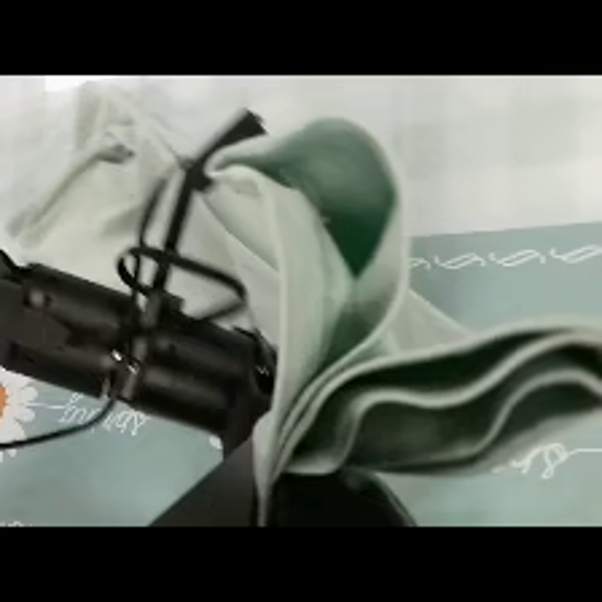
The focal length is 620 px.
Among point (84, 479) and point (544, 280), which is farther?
point (84, 479)

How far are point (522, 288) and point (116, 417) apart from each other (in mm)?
330

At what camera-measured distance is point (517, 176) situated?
0.390m

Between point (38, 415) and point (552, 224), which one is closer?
point (552, 224)

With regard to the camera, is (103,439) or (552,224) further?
(103,439)

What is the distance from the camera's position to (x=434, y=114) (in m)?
0.421

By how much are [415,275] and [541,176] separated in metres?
0.097

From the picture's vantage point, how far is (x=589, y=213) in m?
0.368

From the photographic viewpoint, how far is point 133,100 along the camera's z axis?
0.556 metres

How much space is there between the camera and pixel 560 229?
37.6 cm

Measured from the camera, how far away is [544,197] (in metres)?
0.382

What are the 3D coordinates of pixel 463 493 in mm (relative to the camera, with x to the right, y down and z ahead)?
(126, 99, 384)

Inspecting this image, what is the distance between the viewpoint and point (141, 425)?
505 mm

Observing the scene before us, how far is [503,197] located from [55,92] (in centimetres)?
43.3

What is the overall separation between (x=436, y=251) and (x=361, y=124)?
112 mm

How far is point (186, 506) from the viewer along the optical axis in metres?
0.140

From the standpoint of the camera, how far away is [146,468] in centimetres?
49.6

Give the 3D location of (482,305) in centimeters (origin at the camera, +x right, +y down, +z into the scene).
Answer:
(14.1, -1.9, 39.2)

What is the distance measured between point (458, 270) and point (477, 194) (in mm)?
50

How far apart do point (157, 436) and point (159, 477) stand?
0.032 meters

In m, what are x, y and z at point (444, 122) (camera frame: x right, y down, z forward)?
(0.124, -0.143, 0.416)
